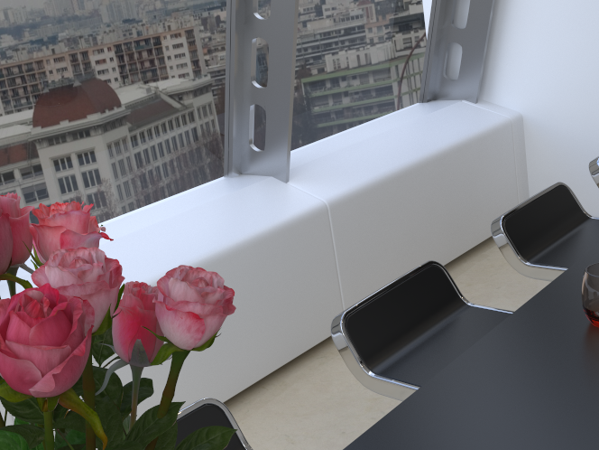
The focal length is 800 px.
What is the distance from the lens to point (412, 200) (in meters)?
3.85

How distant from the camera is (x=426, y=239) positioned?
156 inches

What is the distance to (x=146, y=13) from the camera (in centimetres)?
301

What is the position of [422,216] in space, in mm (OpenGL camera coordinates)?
(594, 42, -3918)

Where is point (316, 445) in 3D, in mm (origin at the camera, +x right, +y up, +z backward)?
(57, -767, -2813)

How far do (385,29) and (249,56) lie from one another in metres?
1.07

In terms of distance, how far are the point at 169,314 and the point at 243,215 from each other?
2.71m

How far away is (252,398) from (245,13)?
159 centimetres

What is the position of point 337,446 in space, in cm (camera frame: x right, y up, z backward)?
(13, -76, -279)

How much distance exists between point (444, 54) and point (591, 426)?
12.0ft

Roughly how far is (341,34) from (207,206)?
1232 mm

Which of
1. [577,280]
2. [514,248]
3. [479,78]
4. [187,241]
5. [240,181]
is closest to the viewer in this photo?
[577,280]

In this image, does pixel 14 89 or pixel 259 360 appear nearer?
pixel 14 89

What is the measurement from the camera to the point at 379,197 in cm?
366

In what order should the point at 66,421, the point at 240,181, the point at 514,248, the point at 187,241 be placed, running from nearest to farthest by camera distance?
the point at 66,421
the point at 514,248
the point at 187,241
the point at 240,181

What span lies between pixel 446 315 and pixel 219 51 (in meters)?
1.88

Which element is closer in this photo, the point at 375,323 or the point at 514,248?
the point at 375,323

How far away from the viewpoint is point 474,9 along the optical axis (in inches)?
173

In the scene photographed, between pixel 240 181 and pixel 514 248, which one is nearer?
pixel 514 248

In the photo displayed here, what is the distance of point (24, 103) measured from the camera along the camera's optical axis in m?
2.75

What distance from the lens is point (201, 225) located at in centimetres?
315

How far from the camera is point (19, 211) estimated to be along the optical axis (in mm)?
634

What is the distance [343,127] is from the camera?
13.9 ft
